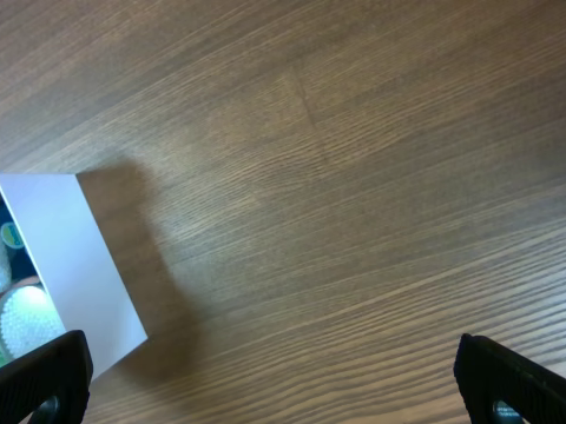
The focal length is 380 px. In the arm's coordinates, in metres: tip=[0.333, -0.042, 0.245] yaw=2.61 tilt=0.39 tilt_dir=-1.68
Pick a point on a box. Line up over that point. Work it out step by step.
Box: pixel (44, 198)
Where the gripper would land: (332, 228)
Error right in the picture ≈ -0.261 m
Error up in the picture ≈ 0.028 m
Picture right, in the arm's axes = (cos(yaw), sin(yaw)) = (cos(2.61), sin(2.61)) = (-0.862, 0.507)
Picture up, in the arm's axes = (-sin(yaw), cos(yaw)) = (-0.507, -0.862)
Move = error right × picture right + error up × picture up = -0.261 × (-0.862, 0.507) + 0.028 × (-0.507, -0.862) = (0.211, -0.156) m
New position = tip + move = (0.333, -0.042) + (0.211, -0.156) = (0.544, -0.198) m
Distance to move = √(0.211² + (-0.156)²) = 0.262 m
Lined up before moving (within 0.02 m)? 0.262 ≥ 0.02, so no
